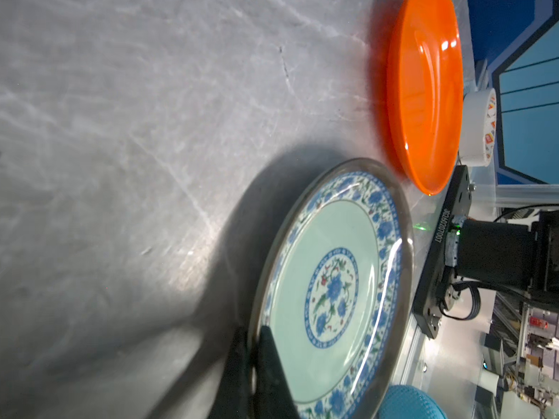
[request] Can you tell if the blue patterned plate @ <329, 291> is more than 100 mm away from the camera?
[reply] yep
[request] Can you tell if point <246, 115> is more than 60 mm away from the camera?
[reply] yep
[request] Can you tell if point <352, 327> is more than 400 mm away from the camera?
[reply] nope
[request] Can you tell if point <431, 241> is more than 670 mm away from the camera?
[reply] nope
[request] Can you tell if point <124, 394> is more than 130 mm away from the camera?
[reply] nope
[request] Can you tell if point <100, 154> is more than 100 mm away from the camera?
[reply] nope
